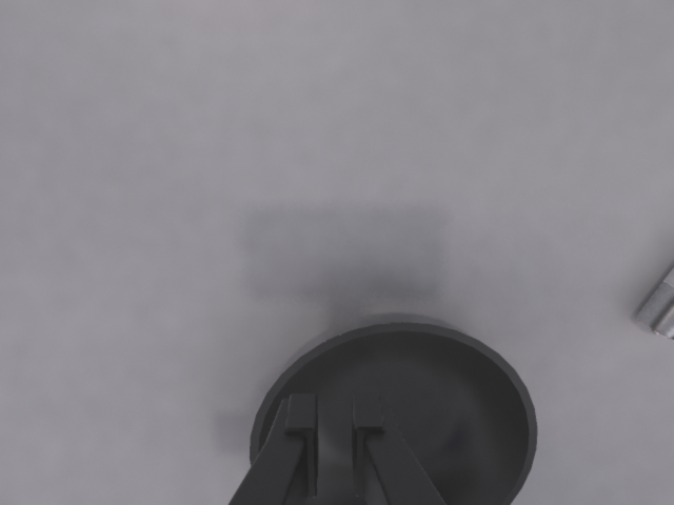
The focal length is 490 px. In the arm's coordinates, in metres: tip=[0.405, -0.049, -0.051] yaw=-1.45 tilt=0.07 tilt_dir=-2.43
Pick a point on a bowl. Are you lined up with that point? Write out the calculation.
Bowl: pixel (431, 405)
Going straight down, the gripper lands at: (329, 347)
Error right in the picture ≈ 0.039 m
Error up in the picture ≈ -0.040 m
Picture right, in the arm's axes = (cos(yaw), sin(yaw)) = (cos(-1.45), sin(-1.45)) = (0.121, -0.993)
Picture up, in the arm's axes = (-sin(yaw), cos(yaw)) = (0.993, 0.121)
Move = error right × picture right + error up × picture up = 0.039 × (0.121, -0.993) + (-0.040) × (0.993, 0.121) = (-0.035, -0.044) m
Target = tip + move = (0.405, -0.049) + (-0.035, -0.044) = (0.370, -0.093) m
Distance to move = √((-0.035)² + (-0.044)²) = 0.056 m
Lined up (within 0.02 m)? 0.056 ≥ 0.02, so no
